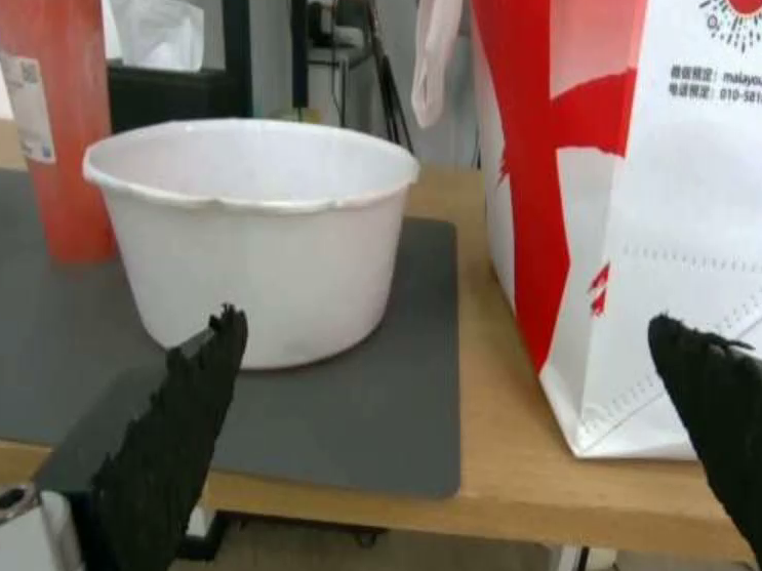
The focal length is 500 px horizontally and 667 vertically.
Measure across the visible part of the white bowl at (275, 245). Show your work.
Real size ≈ 18.2 cm
Edge pixels: (114, 228), (393, 259)
Size in the image = √((393 − 114)² + (259 − 228)²) = 281 px
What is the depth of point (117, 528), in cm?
7.4
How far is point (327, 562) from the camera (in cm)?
124.4
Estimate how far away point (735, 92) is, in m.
0.237
